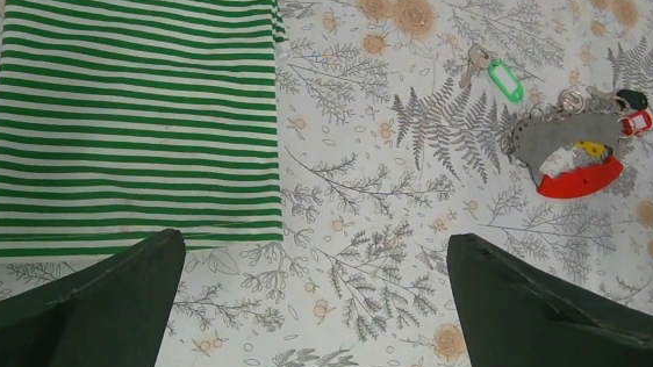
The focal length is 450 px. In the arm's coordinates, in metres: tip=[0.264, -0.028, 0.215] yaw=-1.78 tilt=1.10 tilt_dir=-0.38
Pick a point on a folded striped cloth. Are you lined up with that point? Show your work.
Folded striped cloth: at (137, 87)
Spot straight below the gripper: (229, 258)
Error right in the picture ≈ -0.074 m
Error up in the picture ≈ 0.121 m
Picture right, in the arm's axes = (cos(yaw), sin(yaw)) = (cos(-1.78), sin(-1.78)) = (-0.208, -0.978)
Picture up, in the arm's axes = (-sin(yaw), cos(yaw)) = (0.978, -0.208)
Move = error right × picture right + error up × picture up = -0.074 × (-0.208, -0.978) + 0.121 × (0.978, -0.208) = (0.134, 0.047) m
Target = tip + move = (0.264, -0.028) + (0.134, 0.047) = (0.398, 0.019) m
Distance to move = √(0.134² + 0.047²) = 0.142 m
Lined up (within 0.02 m)? 0.142 ≥ 0.02, so no
